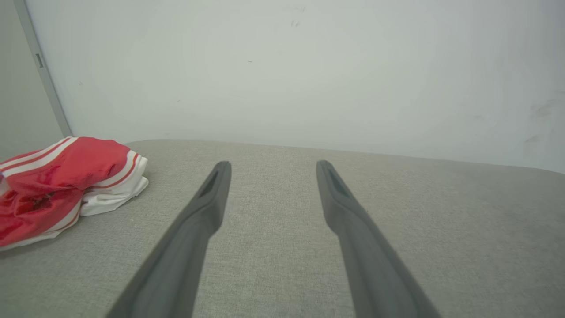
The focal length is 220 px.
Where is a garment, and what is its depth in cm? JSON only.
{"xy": [65, 181], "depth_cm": 23.2}
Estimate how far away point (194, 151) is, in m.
0.444
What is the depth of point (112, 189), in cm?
27.3
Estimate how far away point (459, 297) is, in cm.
20.4
